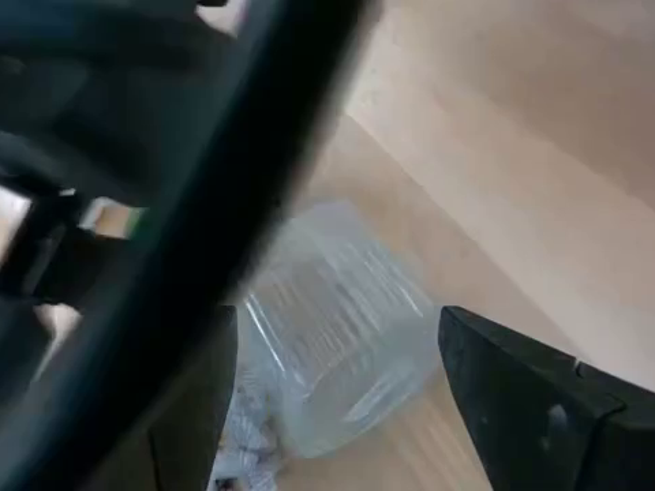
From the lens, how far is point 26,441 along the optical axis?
0.034 meters

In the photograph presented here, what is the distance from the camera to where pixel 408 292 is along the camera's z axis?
0.176 m

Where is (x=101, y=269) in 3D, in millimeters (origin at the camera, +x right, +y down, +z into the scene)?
(-79, 8, 147)

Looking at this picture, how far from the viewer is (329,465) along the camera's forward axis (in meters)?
0.162

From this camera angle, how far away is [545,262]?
158 mm

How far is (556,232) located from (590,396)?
0.108 m

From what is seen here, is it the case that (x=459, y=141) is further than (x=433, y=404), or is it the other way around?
(x=459, y=141)

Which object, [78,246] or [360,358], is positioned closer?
[78,246]

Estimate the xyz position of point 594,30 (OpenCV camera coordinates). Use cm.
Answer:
(10.8, -8.7, 18.7)

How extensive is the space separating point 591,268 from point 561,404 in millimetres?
100

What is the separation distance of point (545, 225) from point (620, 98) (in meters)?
0.056

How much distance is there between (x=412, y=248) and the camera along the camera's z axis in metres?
0.184

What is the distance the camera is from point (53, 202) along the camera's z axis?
14.3cm

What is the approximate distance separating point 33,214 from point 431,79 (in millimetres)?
182

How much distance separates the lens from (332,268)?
198 millimetres

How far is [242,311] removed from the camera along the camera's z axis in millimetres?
212

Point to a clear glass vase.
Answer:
(332, 340)

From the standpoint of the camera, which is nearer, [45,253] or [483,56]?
[45,253]
